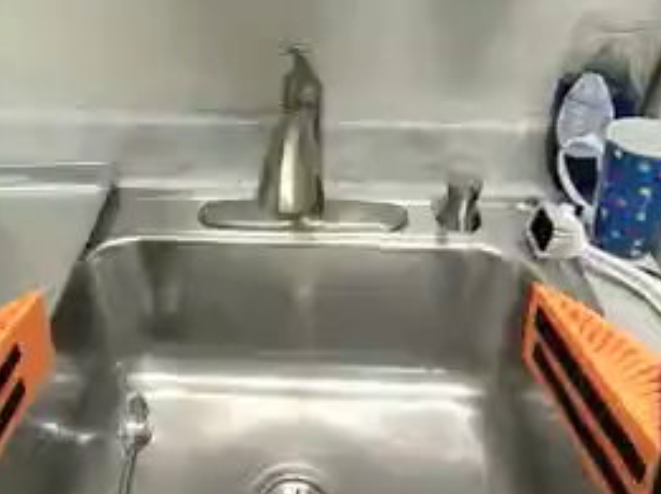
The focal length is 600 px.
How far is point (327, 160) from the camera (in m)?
0.813
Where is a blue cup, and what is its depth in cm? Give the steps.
Pixel: (649, 153)
Edges: (609, 252), (660, 120)
Size in pixels = √((660 − 609)² + (252 − 120)²) = 142 px
Real size ≈ 15.5 cm
Distance = focal length × real size / size in pixels = 600 × 15.5 / 142 = 65.5 cm
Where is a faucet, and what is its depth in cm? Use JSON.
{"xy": [289, 201], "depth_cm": 49.6}
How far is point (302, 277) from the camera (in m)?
0.744
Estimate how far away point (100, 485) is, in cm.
67.9
